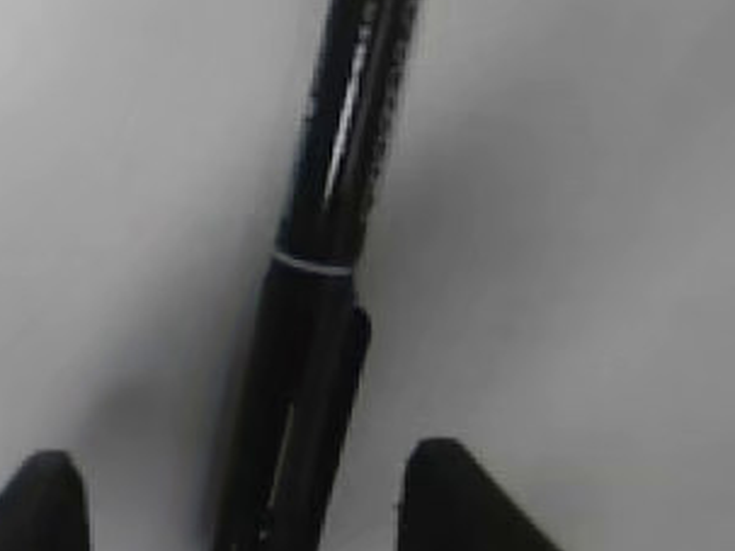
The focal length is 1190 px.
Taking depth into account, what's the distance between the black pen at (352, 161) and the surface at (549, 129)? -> 2.3 cm.
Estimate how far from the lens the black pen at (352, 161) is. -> 12.6 cm.
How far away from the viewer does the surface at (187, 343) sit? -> 13.6 cm.
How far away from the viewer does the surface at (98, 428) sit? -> 13.8 cm.
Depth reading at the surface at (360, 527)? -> 14.6 cm.
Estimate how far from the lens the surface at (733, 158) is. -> 13.7 cm.
